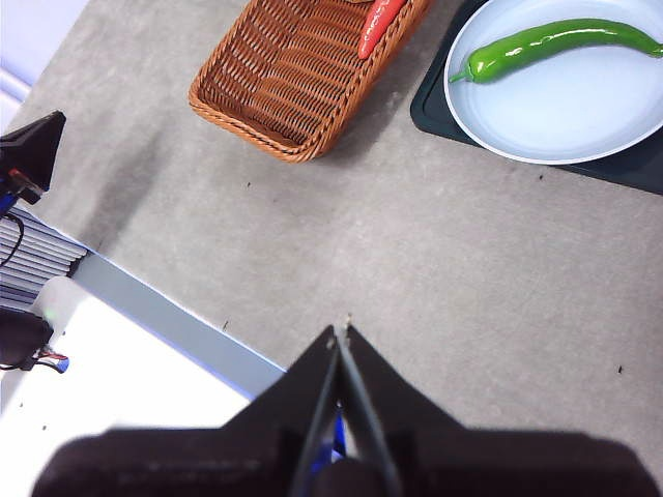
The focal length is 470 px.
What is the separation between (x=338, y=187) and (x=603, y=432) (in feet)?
1.00

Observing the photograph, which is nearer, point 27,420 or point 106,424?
point 106,424

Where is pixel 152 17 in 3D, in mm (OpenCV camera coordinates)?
(-273, -336, 685)

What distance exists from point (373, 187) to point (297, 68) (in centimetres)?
18.1

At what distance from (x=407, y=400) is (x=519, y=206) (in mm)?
352

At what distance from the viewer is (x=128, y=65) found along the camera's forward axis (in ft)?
2.20

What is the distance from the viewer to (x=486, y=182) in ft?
1.38

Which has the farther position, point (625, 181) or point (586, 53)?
point (586, 53)

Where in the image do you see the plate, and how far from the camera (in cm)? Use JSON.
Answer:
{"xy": [579, 113], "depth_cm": 40.2}

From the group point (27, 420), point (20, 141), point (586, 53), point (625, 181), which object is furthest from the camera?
point (27, 420)

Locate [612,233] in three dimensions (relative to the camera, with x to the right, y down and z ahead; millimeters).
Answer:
(215, -11, 370)

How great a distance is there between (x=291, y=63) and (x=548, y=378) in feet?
1.38

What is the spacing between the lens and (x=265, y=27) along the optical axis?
531 mm

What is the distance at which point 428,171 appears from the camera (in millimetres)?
446

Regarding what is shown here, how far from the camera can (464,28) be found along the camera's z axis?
0.44 m

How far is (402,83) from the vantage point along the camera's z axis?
0.49 meters

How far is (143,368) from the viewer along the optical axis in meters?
0.50

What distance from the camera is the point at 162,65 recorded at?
2.110 feet
